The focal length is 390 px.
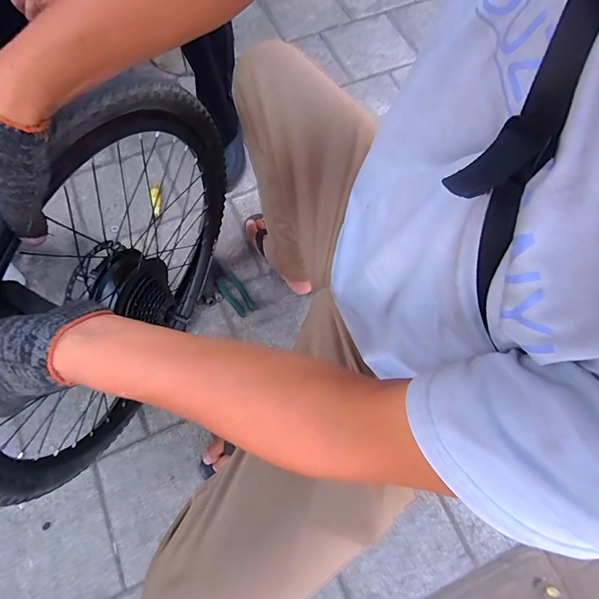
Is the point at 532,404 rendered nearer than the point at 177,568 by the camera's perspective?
Yes

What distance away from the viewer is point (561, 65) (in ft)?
0.58

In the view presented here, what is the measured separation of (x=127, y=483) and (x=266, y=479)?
54.9 centimetres

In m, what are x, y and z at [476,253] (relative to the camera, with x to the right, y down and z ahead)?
(0.108, -0.028, 0.241)

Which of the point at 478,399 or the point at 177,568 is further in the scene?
the point at 177,568

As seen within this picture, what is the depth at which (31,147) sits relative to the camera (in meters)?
0.31

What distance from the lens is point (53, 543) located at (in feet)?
2.53

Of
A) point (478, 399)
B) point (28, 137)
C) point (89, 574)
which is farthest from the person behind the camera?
point (89, 574)

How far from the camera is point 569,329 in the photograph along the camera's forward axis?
16.6 cm

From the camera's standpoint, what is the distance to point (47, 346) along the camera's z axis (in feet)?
1.03

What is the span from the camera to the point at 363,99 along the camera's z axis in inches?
47.60

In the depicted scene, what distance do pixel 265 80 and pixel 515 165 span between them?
0.50m

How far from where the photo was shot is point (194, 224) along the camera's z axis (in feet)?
2.60

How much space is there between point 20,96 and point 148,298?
37.0 centimetres

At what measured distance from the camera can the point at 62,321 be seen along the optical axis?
0.33m

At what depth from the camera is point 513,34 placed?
202mm

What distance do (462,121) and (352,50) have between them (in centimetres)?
124.3

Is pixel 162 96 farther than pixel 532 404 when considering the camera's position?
Yes

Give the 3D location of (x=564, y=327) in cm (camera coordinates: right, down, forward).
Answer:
(11.2, 1.2, 16.7)

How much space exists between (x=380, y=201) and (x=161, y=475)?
733mm

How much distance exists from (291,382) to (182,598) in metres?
0.24

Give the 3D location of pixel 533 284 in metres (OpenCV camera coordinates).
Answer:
(0.103, -0.006, 0.174)

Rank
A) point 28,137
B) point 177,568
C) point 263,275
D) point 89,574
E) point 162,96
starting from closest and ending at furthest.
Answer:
point 28,137 < point 177,568 < point 162,96 < point 89,574 < point 263,275
